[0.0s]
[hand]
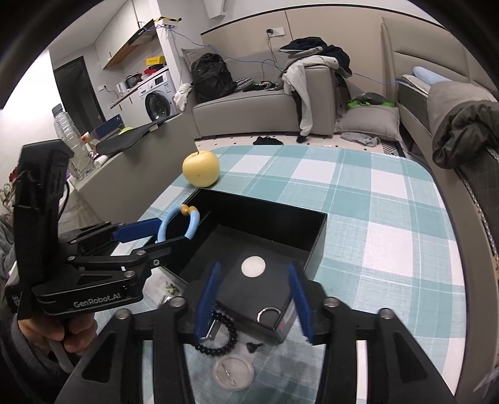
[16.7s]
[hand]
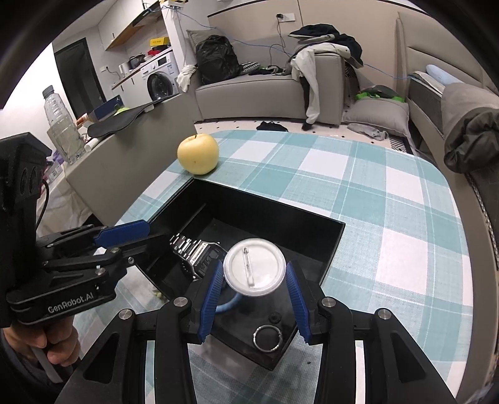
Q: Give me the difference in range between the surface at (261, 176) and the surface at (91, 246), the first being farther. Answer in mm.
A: 176 millimetres
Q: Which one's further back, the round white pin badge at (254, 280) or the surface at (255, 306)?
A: the surface at (255, 306)
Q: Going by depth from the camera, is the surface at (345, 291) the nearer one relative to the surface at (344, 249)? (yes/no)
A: yes
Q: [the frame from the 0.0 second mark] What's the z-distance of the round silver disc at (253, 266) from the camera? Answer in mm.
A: 229 millimetres
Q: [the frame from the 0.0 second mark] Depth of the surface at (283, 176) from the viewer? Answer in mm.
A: 358 millimetres
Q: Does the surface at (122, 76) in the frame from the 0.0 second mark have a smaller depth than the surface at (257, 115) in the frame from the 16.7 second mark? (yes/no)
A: no
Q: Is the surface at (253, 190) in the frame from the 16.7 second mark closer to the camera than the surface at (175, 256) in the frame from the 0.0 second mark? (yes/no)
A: no
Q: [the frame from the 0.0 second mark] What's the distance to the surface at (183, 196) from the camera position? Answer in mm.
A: 384 millimetres
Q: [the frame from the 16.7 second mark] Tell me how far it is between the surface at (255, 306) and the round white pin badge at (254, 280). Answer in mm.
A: 74 millimetres
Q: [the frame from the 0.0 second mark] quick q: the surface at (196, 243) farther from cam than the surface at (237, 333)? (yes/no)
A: yes
